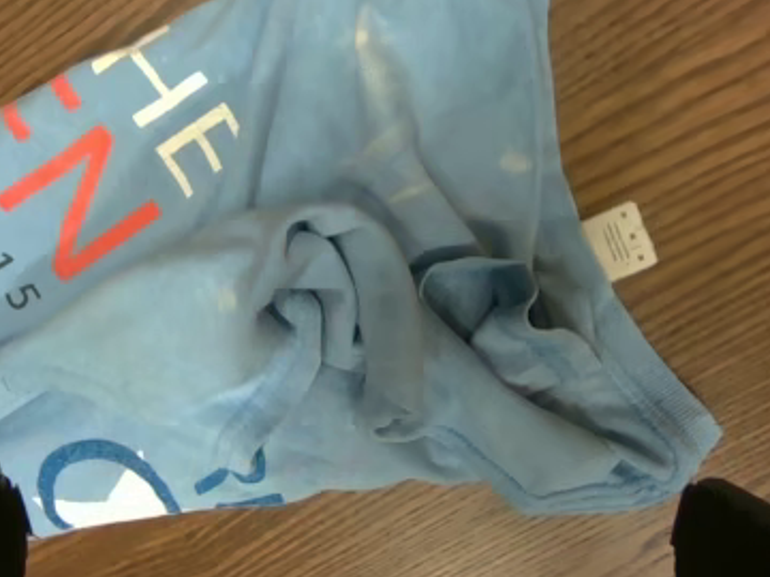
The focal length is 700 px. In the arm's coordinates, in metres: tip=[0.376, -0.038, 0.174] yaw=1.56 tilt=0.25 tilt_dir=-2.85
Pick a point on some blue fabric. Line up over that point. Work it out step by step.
Blue fabric: pixel (219, 287)
Where the gripper would land: (384, 280)
Error right in the image: about -0.058 m
Error up in the image: about -0.003 m
Image right, in the arm's axes = (cos(yaw), sin(yaw)) = (cos(1.56), sin(1.56)) = (0.011, 1.000)
Image up, in the arm's axes = (-sin(yaw), cos(yaw)) = (-1.000, 0.011)
Move = error right * image right + error up * image up = -0.058 * (0.011, 1.000) + (-0.003) * (-1.000, 0.011) = (0.002, -0.058) m
New position = tip + move = (0.376, -0.038) + (0.002, -0.058) = (0.378, -0.096) m
Length of the move = sqrt(0.002^2 + (-0.058)^2) = 0.058 m
Lined up before moving (within 0.02 m)? 0.058 >= 0.02, so no
